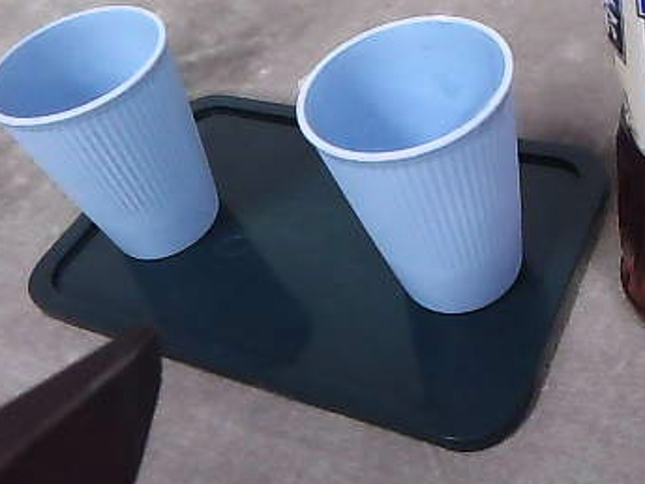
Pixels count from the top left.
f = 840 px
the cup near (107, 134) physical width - 0.074 metres
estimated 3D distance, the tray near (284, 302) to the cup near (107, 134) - 0.109 metres
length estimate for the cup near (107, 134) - 0.122 metres
